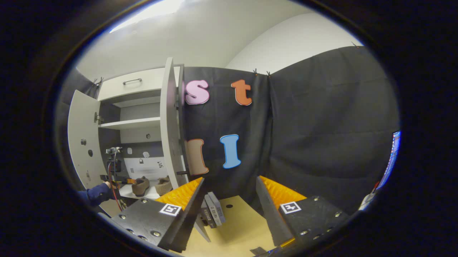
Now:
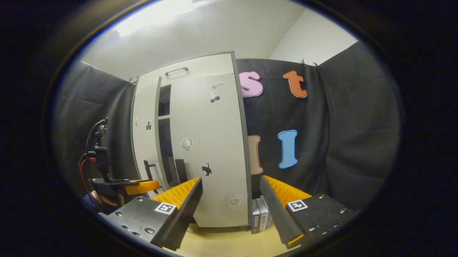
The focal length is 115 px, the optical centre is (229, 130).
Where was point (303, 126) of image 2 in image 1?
[245, 130]
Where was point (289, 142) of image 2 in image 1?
[231, 145]
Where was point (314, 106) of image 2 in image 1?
[258, 113]
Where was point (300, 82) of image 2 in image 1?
[247, 90]
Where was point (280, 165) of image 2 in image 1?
[224, 166]
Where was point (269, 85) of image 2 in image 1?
[215, 93]
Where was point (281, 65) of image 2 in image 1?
[232, 74]
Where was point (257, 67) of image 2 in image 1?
[207, 76]
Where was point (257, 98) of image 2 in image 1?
[202, 105]
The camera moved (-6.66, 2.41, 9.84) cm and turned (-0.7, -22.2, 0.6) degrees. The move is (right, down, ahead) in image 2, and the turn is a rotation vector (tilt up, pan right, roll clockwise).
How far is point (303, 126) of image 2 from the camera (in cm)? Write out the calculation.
In image 1: (245, 130)
Lens distortion: too large to triangulate
Depth ≈ 70.2 cm
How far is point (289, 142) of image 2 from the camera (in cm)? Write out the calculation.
In image 1: (231, 145)
Lens distortion: too large to triangulate
Depth ≈ 71.8 cm
